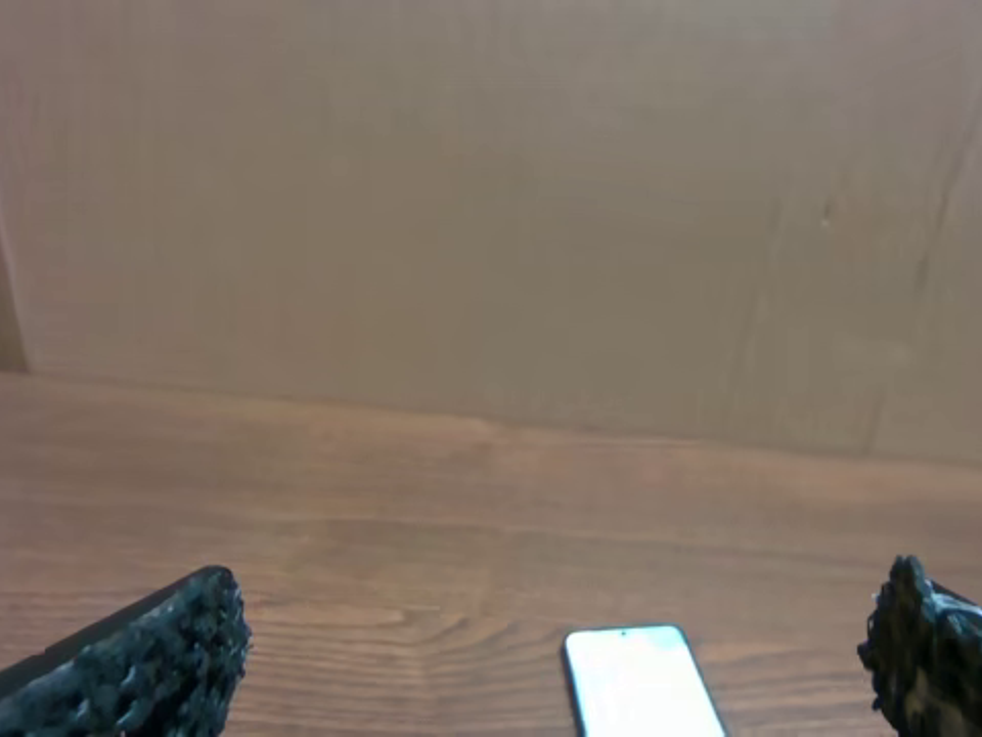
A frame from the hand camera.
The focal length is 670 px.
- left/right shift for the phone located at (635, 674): right: 3.7 centimetres
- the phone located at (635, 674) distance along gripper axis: 19.1 centimetres
